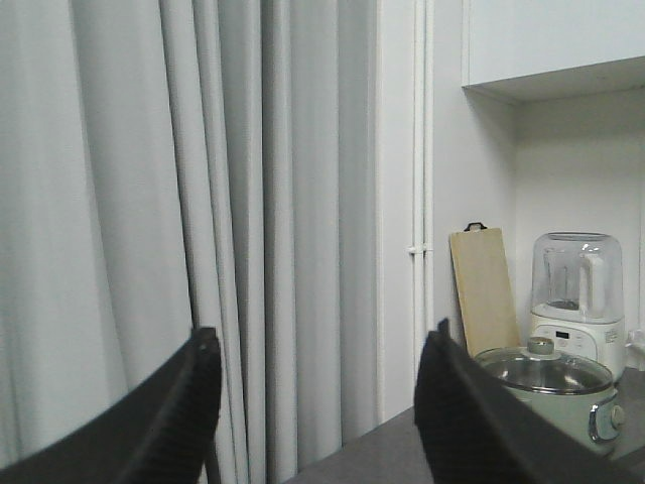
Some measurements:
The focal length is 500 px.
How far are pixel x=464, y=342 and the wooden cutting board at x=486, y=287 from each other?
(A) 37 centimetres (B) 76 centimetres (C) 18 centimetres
(C)
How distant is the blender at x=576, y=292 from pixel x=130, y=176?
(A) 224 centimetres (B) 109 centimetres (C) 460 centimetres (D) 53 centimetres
(B)
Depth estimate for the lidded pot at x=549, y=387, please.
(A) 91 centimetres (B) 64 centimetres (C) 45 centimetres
(A)
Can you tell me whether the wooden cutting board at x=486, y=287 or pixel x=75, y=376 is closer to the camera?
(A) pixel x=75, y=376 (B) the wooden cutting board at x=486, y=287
(A)
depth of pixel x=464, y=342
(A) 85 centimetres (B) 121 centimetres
(B)
